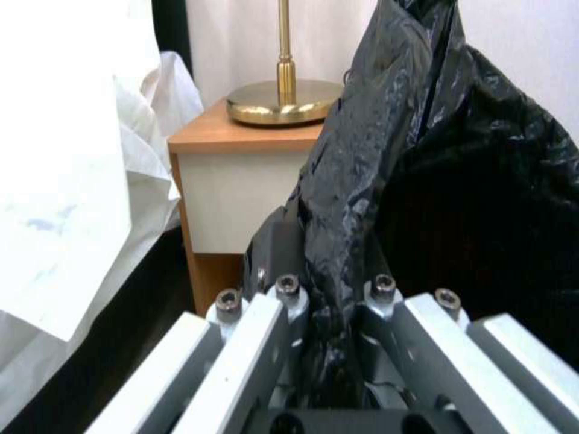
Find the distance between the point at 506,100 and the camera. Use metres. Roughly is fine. 0.16 metres
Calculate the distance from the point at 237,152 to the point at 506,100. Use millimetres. 353 millimetres
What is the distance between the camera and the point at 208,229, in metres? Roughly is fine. 0.51 metres
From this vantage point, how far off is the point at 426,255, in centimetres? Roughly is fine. 21 centimetres
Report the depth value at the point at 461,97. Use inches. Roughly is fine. 6 inches
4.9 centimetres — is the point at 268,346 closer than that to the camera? no
